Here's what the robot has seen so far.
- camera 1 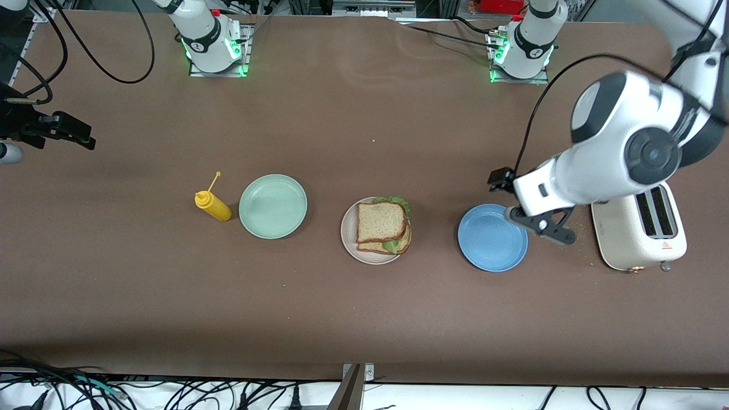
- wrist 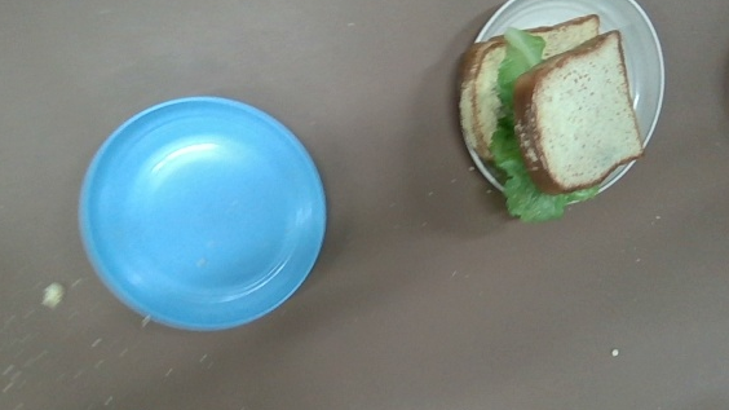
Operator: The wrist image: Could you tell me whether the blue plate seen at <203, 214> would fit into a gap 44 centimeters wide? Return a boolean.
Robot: true
